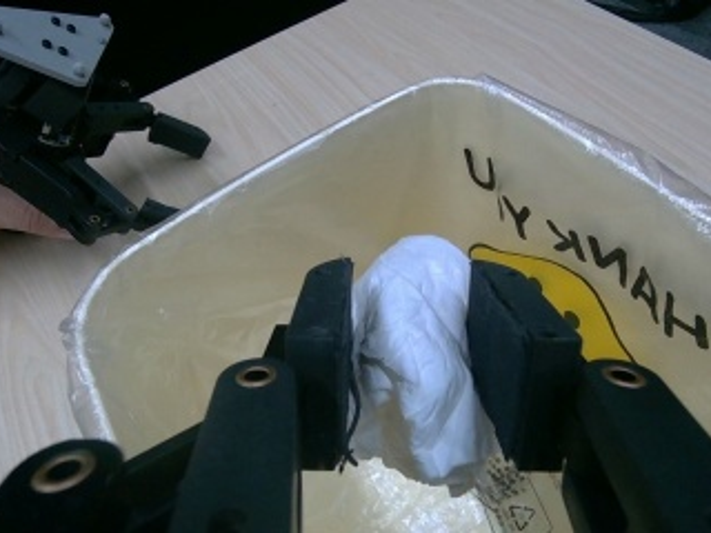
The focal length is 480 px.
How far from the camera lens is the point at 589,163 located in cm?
14.7

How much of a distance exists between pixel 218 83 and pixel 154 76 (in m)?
0.175

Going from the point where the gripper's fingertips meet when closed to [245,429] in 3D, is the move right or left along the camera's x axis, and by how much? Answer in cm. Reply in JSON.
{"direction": "left", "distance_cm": 2.5}

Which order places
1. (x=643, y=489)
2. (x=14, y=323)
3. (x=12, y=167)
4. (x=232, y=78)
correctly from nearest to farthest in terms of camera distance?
1. (x=643, y=489)
2. (x=12, y=167)
3. (x=14, y=323)
4. (x=232, y=78)

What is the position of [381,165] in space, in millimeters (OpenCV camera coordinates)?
(10, -39, 185)

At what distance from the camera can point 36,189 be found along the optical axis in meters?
0.271

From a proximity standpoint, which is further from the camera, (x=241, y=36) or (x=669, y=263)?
(x=241, y=36)

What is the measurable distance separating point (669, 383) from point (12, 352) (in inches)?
13.57

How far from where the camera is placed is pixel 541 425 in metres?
0.075

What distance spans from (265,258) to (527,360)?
124 mm

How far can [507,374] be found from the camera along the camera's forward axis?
0.078 m

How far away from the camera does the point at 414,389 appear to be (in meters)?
0.092

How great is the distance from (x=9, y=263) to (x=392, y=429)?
0.344 m

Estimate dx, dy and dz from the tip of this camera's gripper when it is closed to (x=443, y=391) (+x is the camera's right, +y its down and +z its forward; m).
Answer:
(0.005, 0.018, -0.020)

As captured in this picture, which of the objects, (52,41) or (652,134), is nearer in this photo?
(52,41)

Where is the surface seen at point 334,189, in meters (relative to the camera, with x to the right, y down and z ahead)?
(-0.008, -0.028, 0.180)

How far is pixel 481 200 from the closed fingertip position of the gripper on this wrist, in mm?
99

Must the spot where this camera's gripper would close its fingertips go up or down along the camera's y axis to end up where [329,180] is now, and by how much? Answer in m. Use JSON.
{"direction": "up", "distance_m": 0.037}

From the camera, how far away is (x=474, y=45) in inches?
16.43

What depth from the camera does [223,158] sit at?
37.8cm

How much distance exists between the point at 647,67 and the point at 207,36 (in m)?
0.447

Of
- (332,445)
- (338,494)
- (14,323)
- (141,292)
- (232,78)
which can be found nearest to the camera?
(332,445)

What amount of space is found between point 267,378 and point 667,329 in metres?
0.137

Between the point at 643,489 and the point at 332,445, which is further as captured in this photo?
the point at 332,445

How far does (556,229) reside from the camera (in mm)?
169

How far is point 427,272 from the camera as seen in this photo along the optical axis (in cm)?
10.1

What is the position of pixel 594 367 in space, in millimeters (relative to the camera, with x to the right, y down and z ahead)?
(35, 15, 69)
